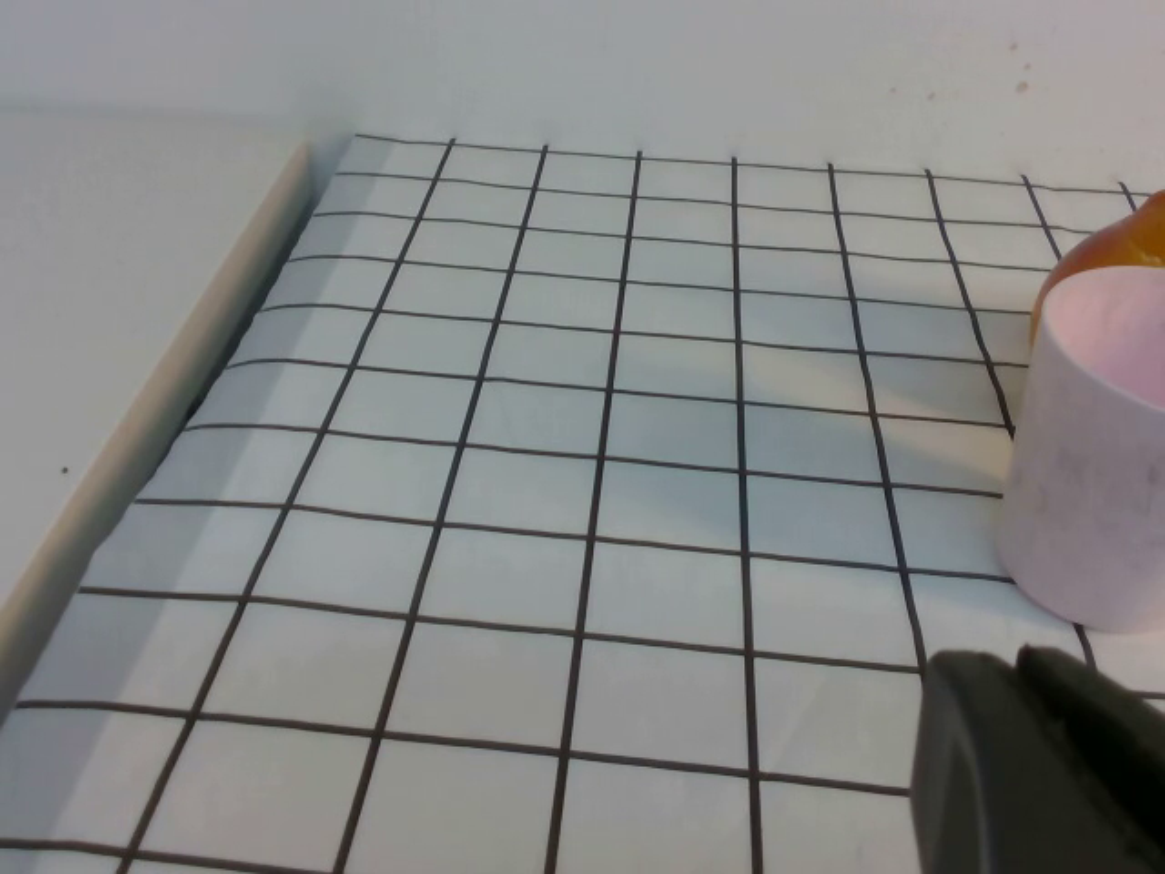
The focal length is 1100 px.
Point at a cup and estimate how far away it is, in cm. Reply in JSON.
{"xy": [1089, 454], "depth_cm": 29.5}
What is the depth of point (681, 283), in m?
0.47
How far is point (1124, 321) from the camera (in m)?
0.33
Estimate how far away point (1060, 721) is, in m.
0.10
